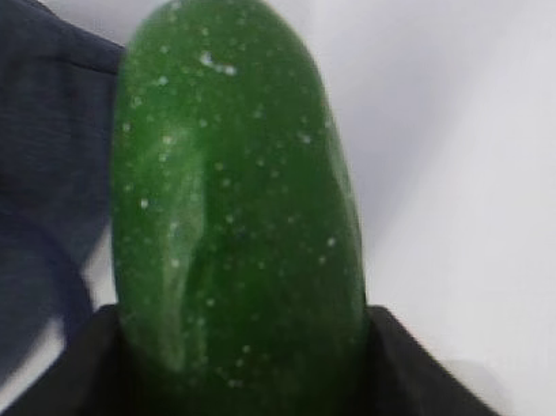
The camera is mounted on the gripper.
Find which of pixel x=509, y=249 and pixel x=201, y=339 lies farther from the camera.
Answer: pixel x=509, y=249
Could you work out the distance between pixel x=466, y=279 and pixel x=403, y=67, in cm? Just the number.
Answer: 11.2
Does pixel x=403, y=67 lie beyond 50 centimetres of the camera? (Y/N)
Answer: N.
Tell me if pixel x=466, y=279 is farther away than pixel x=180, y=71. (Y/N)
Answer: Y.
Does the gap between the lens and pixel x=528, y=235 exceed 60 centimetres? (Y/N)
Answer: N.
